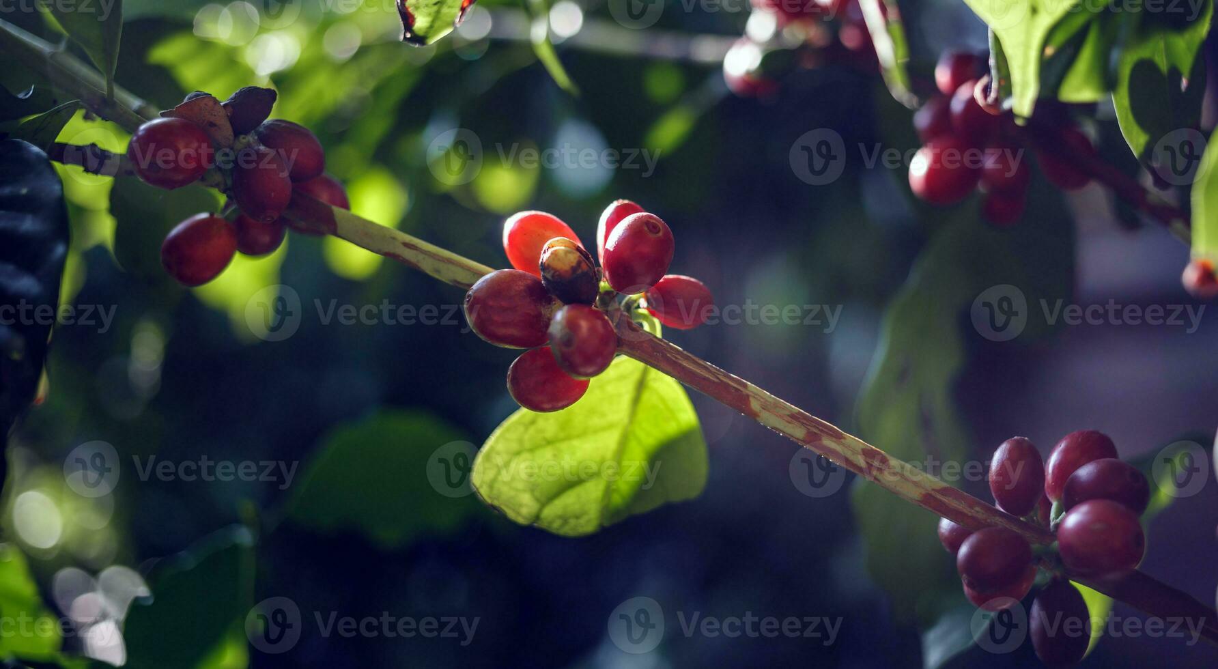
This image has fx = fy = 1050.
Measured across, the red coffee cherry at (509, 308) comes to 13 mm.
In reality, the cluster of red coffee berries at (577, 297) is 32 mm wide.
Looking through the camera, the cluster of red coffee berries at (577, 297) is about 158 mm away.
Between the cluster of red coffee berries at (577, 297) and the red coffee cherry at (509, 308), the distance is 10 mm.
